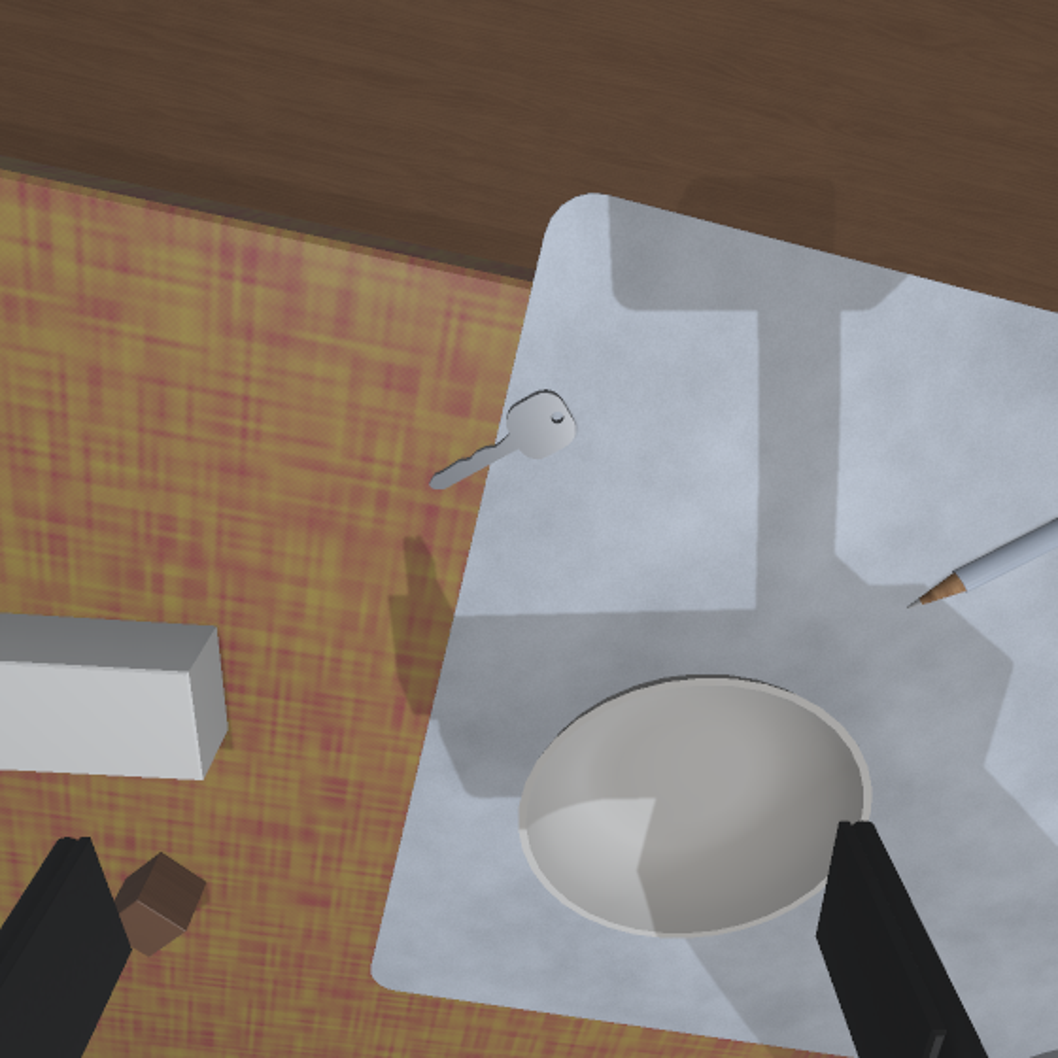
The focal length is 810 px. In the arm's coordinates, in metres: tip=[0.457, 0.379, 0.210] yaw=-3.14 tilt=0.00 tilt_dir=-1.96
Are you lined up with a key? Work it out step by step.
Key: at (522, 435)
Going straight down, the gripper lands at: (500, 438)
Gap right in the image ~ 0.007 m
Gap up in the image ~ 0.002 m
Image right, in the arm's axes = (cos(yaw), sin(yaw)) = (cos(-3.14), sin(-3.14)) = (-1.000, -0.002)
Image up, in the arm's axes = (-sin(yaw), cos(yaw)) = (0.002, -1.000)
Move = gap right * image right + gap up * image up = 0.007 * (-1.000, -0.002) + 0.002 * (0.002, -1.000) = (-0.007, -0.002) m
New position = tip + move = (0.457, 0.379) + (-0.007, -0.002) = (0.450, 0.377) m
Distance to move = sqrt((-0.007)**2 + (-0.002)**2) = 0.007 m
Lined up (within 0.02 m)? 0.007 < 0.02, so yes
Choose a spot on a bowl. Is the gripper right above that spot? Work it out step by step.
Bowl: at (692, 805)
Going straight down, the gripper lands at: (500, 438)
Gap right in the image ~ 0.073 m
Gap up in the image ~ -0.160 m
Image right, in the arm's axes = (cos(yaw), sin(yaw)) = (cos(-3.14), sin(-3.14)) = (-1.000, -0.002)
Image up, in the arm's axes = (-sin(yaw), cos(yaw)) = (0.002, -1.000)
Move = gap right * image right + gap up * image up = 0.073 * (-1.000, -0.002) + (-0.160) * (0.002, -1.000) = (-0.073, 0.160) m
New position = tip + move = (0.457, 0.379) + (-0.073, 0.160) = (0.384, 0.539) m
Distance to move = sqrt((-0.073)**2 + 0.160**2) = 0.176 m
Lined up (within 0.02 m)? 0.176 >= 0.02, so no
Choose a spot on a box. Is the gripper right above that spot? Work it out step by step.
Box: at (110, 696)
Going straight down, the gripper lands at: (500, 438)
Gap right in the image ~ -0.134 m
Gap up in the image ~ -0.079 m
Image right, in the arm's axes = (cos(yaw), sin(yaw)) = (cos(-3.14), sin(-3.14)) = (-1.000, -0.002)
Image up, in the arm's axes = (-sin(yaw), cos(yaw)) = (0.002, -1.000)
Move = gap right * image right + gap up * image up = -0.134 * (-1.000, -0.002) + (-0.079) * (0.002, -1.000) = (0.134, 0.079) m
New position = tip + move = (0.457, 0.379) + (0.134, 0.079) = (0.591, 0.458) m
Distance to move = sqrt(0.134**2 + 0.079**2) = 0.156 m
Lined up (within 0.02 m)? 0.156 >= 0.02, so no
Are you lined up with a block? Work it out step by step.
Block: at (157, 904)
Going straight down, the gripper lands at: (500, 438)
Gap right in the image ~ -0.147 m
Gap up in the image ~ -0.192 m
Image right, in the arm's axes = (cos(yaw), sin(yaw)) = (cos(-3.14), sin(-3.14)) = (-1.000, -0.002)
Image up, in the arm's axes = (-sin(yaw), cos(yaw)) = (0.002, -1.000)
Move = gap right * image right + gap up * image up = -0.147 * (-1.000, -0.002) + (-0.192) * (0.002, -1.000) = (0.147, 0.192) m
New position = tip + move = (0.457, 0.379) + (0.147, 0.192) = (0.604, 0.571) m
Distance to move = sqrt(0.147**2 + 0.192**2) = 0.242 m
Lined up (within 0.02 m)? 0.242 >= 0.02, so no
